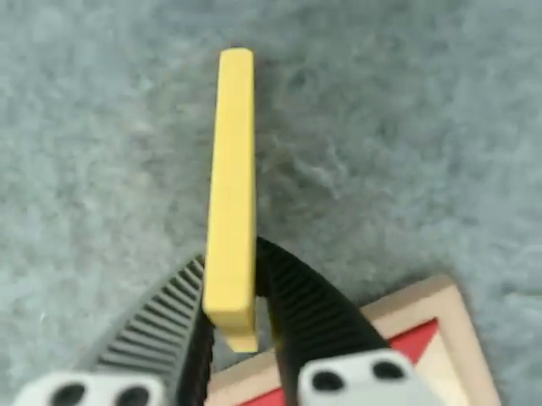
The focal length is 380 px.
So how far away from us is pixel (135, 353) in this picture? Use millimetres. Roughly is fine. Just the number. 80
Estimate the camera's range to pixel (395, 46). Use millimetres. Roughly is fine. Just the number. 112
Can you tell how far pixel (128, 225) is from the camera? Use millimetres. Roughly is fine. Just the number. 124
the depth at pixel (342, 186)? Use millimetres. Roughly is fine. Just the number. 125
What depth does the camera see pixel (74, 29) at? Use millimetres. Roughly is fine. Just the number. 105
